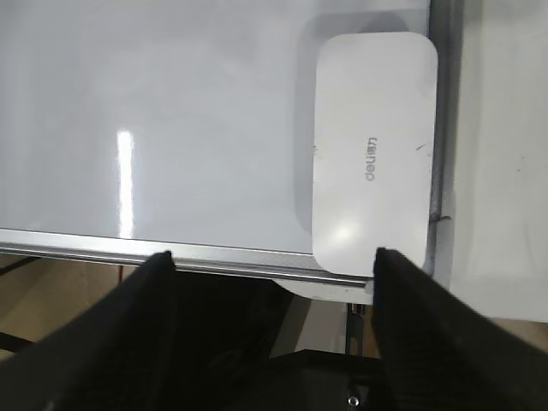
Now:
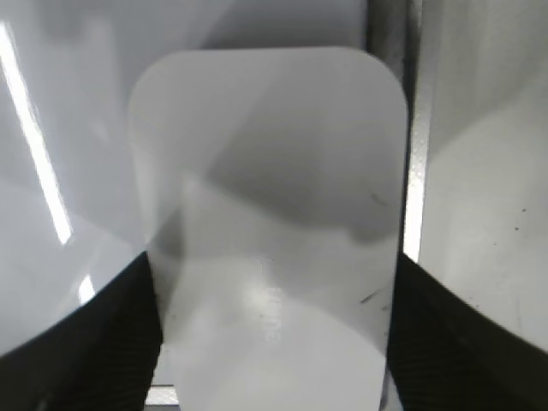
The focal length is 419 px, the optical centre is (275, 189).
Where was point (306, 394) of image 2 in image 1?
[385, 209]
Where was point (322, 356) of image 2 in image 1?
[396, 185]
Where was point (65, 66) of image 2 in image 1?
[289, 55]
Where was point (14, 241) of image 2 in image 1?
[233, 145]
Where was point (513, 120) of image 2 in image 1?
[508, 100]
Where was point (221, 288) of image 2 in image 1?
[351, 142]
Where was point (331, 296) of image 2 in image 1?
[404, 150]
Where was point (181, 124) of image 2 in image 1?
[347, 63]
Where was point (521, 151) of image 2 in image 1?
[514, 119]
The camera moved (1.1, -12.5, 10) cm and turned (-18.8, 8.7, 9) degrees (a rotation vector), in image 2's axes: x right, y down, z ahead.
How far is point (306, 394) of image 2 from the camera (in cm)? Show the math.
Match in image 1: (385, 209)
Lens distortion: small
Without the rotation = (385, 209) rotated by (18.8, -8.7, -9) degrees = (313, 57)
Shift in y = 57 - 394 = -337 px
Pixels from centre = 57 - 189 = -132 px
Depth = (focal length * move down - pixels from centre * move ahead) / shift = (419 * (-12.5) - (-132) * 10) / (-337) = (-5237.5 - (-1320)) / (-337) = -3917.5 / (-337) = 11.6 cm
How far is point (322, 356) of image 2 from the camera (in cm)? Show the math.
Match in image 1: (396, 185)
Lens distortion: small
Without the rotation = (396, 185) rotated by (18.8, -8.7, -9) degrees = (321, 30)
Shift in y = 30 - 356 = -326 px
Pixels from centre = 30 - 189 = -159 px
Depth = (focal length * move down - pixels from centre * move ahead) / shift = (419 * (-12.5) - (-159) * 10) / (-326) = (-5237.5 - (-1590)) / (-326) = -3647.5 / (-326) = 11.2 cm
